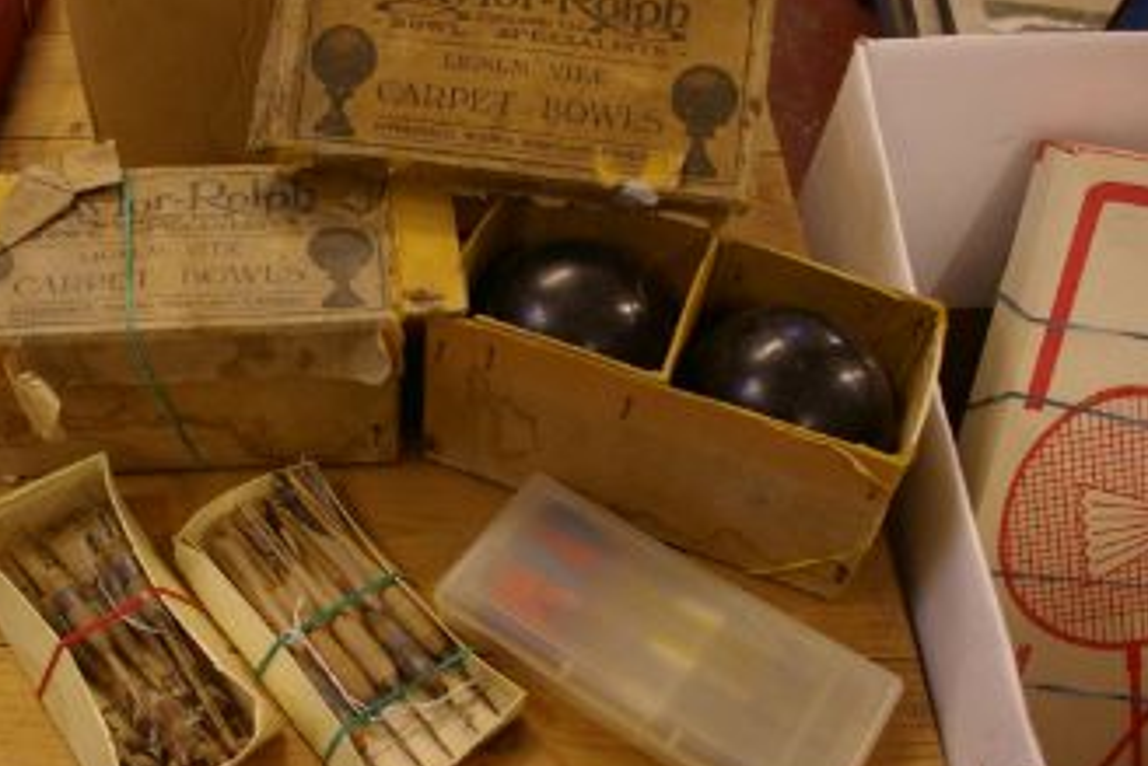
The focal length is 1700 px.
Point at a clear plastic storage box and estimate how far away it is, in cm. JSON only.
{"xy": [673, 659], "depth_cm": 61.9}
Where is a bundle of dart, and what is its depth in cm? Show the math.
Position in the image: (341, 638)
Edge pixels: (222, 498), (453, 764)
Apparent size = √((453 − 222)² + (764 − 498)²) = 352 px
True size ≈ 12.9 cm
Distance = focal length × true size ÷ apparent size = 1700 × 12.9 ÷ 352 = 62.3 cm
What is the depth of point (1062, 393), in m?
0.708
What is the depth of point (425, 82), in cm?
64.7
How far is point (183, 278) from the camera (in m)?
0.629
